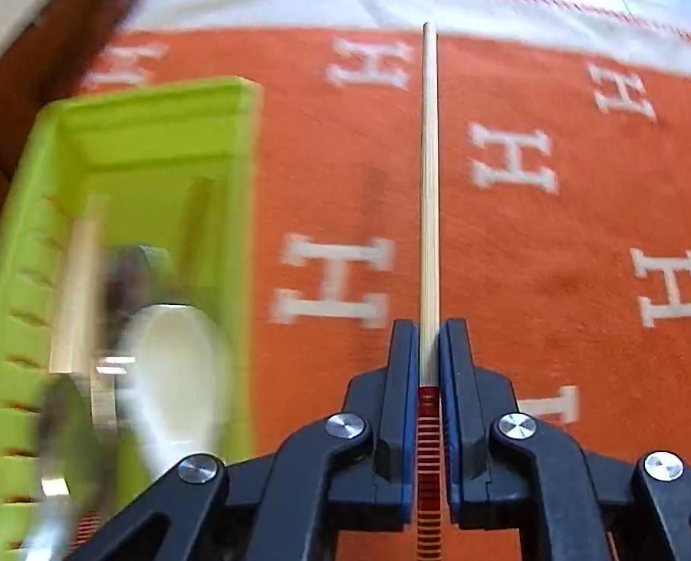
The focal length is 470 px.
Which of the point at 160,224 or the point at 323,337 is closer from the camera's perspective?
the point at 323,337

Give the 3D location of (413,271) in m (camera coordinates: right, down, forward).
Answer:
(0.031, -0.004, 0.215)

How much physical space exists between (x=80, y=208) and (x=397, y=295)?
0.574 ft

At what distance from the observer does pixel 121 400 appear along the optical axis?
0.184 meters

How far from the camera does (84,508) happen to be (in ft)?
0.529

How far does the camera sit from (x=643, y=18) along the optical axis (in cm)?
31.5

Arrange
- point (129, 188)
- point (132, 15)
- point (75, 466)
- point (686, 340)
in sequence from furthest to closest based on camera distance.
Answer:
point (132, 15) → point (129, 188) → point (686, 340) → point (75, 466)

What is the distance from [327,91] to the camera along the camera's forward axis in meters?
0.263

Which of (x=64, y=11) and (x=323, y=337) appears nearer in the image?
(x=323, y=337)

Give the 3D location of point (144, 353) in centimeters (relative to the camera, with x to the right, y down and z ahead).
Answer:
(-7.9, 3.0, 17.3)

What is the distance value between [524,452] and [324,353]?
0.438ft

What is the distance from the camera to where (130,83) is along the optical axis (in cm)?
27.2

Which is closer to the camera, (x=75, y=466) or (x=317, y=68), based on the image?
(x=75, y=466)

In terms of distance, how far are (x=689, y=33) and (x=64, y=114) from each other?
1.630ft

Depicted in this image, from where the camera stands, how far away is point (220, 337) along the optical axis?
0.202 metres

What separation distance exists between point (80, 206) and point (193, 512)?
0.217 meters

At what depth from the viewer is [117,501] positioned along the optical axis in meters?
0.169

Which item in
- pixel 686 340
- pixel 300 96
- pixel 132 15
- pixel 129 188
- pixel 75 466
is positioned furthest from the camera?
pixel 132 15

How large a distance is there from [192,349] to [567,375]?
0.522 ft

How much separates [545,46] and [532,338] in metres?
0.218

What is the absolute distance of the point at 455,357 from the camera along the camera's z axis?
0.335ft

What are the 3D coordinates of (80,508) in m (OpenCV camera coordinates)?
(-0.115, 0.099, 0.161)

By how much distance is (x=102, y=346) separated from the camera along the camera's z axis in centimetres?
19.6
